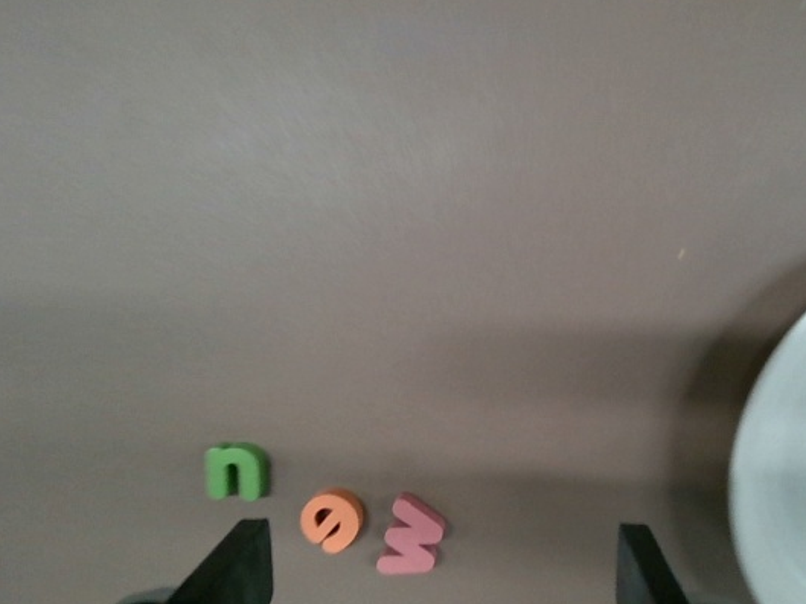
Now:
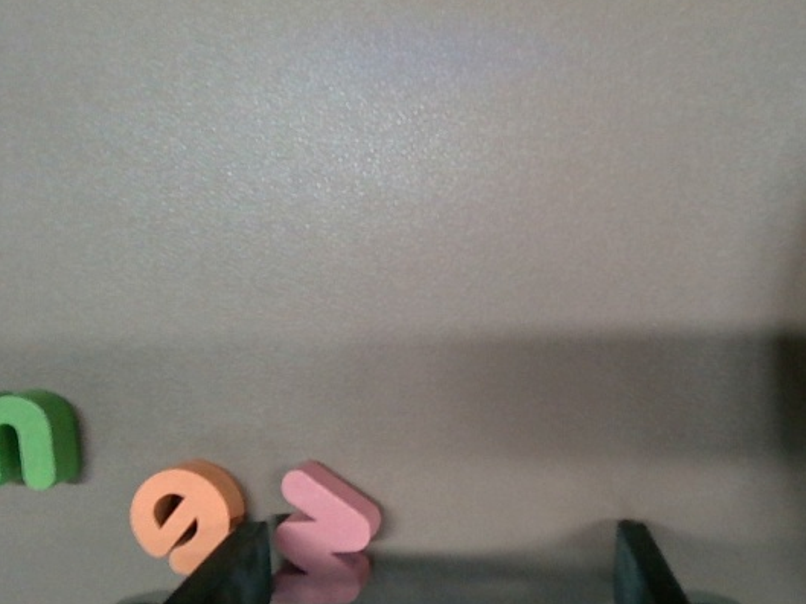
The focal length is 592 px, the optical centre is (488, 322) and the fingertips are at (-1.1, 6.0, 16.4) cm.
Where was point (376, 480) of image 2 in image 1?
[445, 504]
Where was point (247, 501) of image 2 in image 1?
[367, 512]
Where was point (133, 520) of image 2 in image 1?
[302, 523]
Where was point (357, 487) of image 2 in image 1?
[434, 508]
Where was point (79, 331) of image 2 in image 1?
[267, 403]
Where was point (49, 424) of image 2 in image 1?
[257, 465]
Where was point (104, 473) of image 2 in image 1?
[286, 494]
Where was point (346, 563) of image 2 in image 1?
[427, 550]
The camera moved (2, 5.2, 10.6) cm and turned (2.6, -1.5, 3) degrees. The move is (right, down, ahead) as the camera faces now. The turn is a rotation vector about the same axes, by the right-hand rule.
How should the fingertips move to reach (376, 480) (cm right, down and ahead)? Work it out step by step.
Same point in image 1: (445, 504)
Lens distortion: small
With the camera's turn undone = (445, 504) rotated by (-2.6, 1.5, -3) degrees = (470, 535)
Disparity in x = 470 − 376 = 94 px
Pixels from centre = 470 − 488 = -18 px
Depth = (focal length × move right − pixels from centre × move ahead) ÷ disparity = (592 × 2 − (-18) × 10.6) ÷ 94 = (1184 − (-190.8)) ÷ 94 = 1374.8 ÷ 94 = 14.6 cm
Right of the camera = (x − centre x) × depth ÷ focal length = (376 − 488) × 14.6 ÷ 592 = -2.8 cm
Down from the camera = (y − centre y) × depth ÷ focal length = (480 − 322) × 14.6 ÷ 592 = 3.9 cm
From the fingertips = (right, down, depth) − fingertips = (-2.8, 3.9, 14.6) − (-1.1, 6.0, 16.4) = (-1.7, -2.1, -1.8) cm
Between the fingers? no
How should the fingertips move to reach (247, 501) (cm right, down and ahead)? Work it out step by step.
Same point in image 1: (367, 512)
Lens distortion: small
With the camera's turn undone = (367, 512) rotated by (-2.6, 1.5, -3) degrees = (392, 547)
Disparity in x = 392 − 247 = 145 px
Pixels from centre = 392 − 488 = -96 px
Depth = (focal length × move right − pixels from centre × move ahead) ÷ disparity = (592 × 2 − (-96) × 10.6) ÷ 145 = (1184 − (-1017.6)) ÷ 145 = 2201.6 ÷ 145 = 15.2 cm
Right of the camera = (x − centre x) × depth ÷ focal length = (247 − 488) × 15.2 ÷ 592 = -6.2 cm
Down from the camera = (y − centre y) × depth ÷ focal length = (501 − 322) × 15.2 ÷ 592 = 4.6 cm
From the fingertips = (right, down, depth) − fingertips = (-6.2, 4.6, 15.2) − (-1.1, 6.0, 16.4) = (-5.1, -1.4, -1.2) cm
Between the fingers? no
